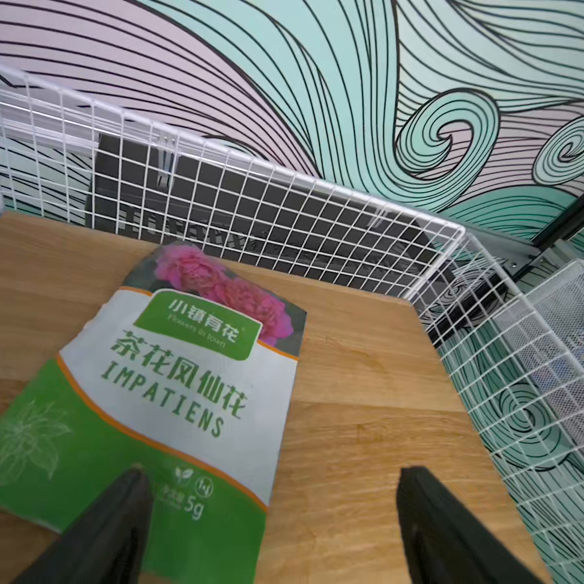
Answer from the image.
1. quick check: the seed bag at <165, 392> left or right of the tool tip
left
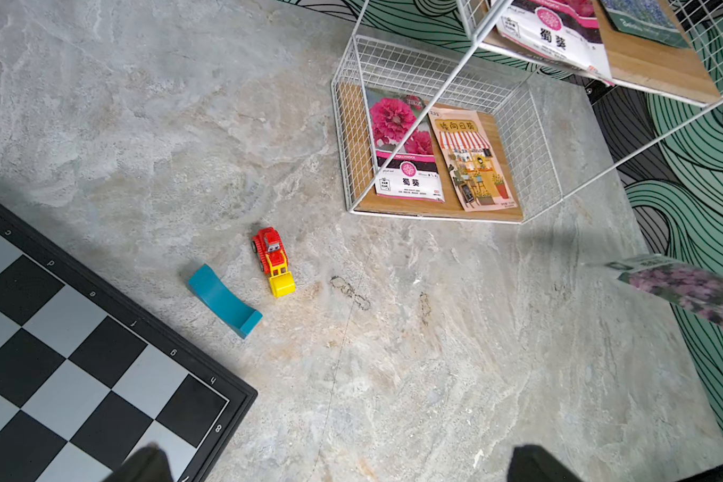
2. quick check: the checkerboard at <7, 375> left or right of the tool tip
left
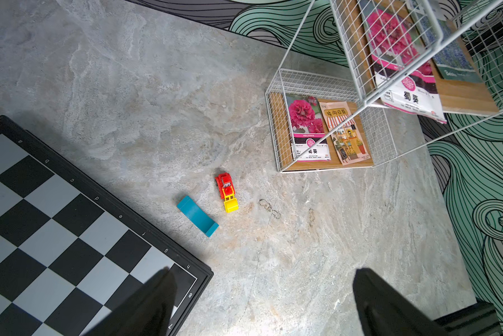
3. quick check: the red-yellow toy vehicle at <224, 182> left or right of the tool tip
left
